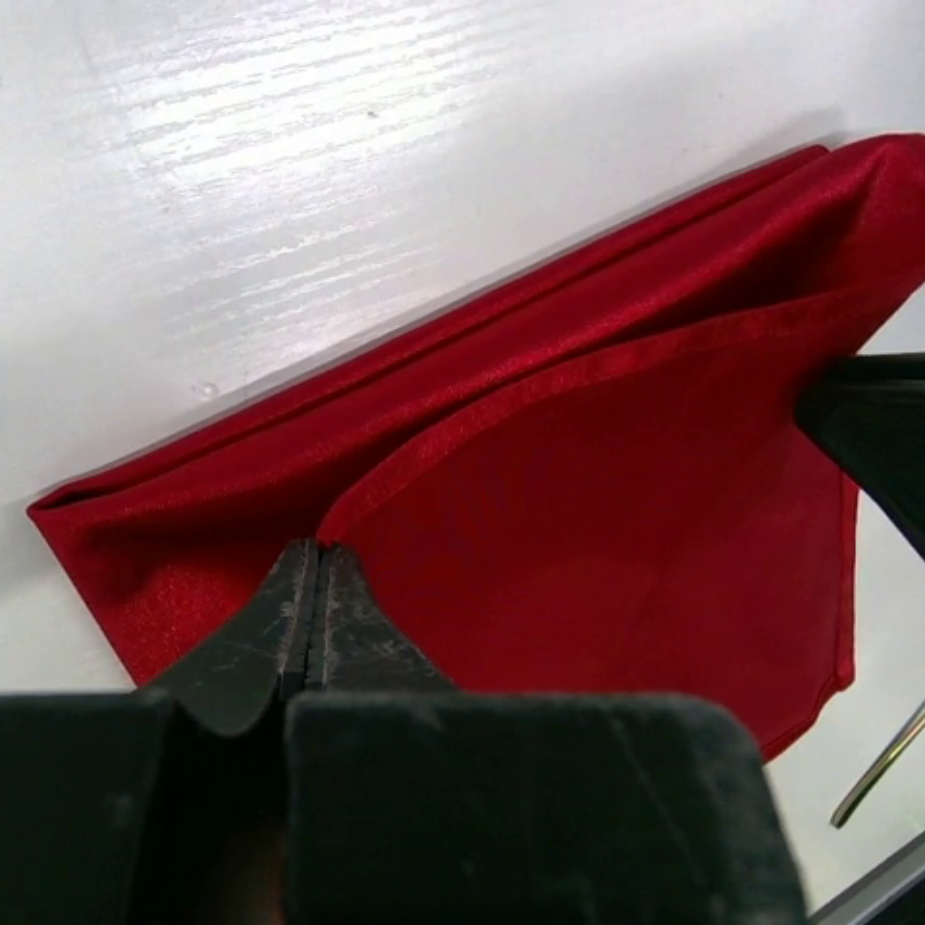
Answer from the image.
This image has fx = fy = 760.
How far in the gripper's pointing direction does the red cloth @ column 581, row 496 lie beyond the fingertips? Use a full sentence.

Only counting the approach direction, the red cloth @ column 581, row 496 is forward of the fingertip plane by 4.2 centimetres.

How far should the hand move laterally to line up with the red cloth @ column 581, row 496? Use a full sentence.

Measured left/right from the fingertips, the red cloth @ column 581, row 496 sits 6.8 centimetres right.

